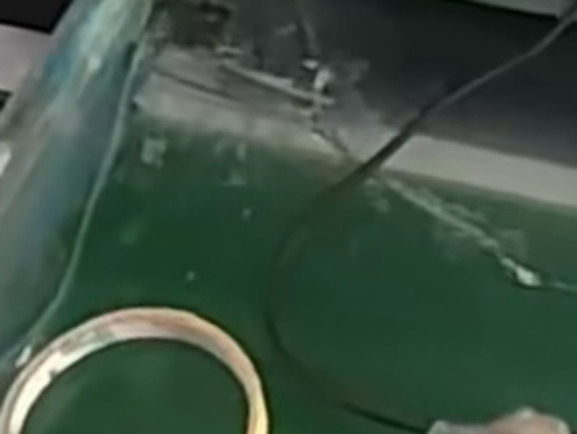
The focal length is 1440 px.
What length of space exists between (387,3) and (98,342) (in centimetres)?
19.0

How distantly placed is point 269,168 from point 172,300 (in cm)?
6.6

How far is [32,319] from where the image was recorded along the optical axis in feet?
1.67

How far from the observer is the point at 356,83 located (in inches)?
21.90

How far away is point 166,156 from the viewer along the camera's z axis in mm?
544

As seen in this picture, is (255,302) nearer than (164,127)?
Yes

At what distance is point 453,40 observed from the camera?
0.57 meters

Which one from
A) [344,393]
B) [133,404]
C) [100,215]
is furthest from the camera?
[133,404]

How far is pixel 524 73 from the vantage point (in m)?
0.56

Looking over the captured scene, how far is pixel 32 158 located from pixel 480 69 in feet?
0.57

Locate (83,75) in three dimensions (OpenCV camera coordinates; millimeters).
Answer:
(-80, -56, 576)

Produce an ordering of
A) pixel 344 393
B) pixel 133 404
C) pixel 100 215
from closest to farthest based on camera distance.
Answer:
1. pixel 344 393
2. pixel 100 215
3. pixel 133 404

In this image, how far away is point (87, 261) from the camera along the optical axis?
20.44 inches

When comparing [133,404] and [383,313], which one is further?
[133,404]

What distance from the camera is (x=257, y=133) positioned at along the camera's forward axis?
1.796ft

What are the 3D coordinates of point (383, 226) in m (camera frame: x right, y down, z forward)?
(0.034, 0.003, 0.512)

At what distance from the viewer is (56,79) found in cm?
57.8

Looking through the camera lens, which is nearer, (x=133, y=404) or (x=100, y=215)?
(x=100, y=215)

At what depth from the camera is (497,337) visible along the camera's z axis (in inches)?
19.04

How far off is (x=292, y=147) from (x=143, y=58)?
7.9cm

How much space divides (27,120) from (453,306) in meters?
0.19

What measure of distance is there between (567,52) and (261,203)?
137 mm

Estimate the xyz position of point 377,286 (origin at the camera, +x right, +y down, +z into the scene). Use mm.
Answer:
(31, 24, 497)
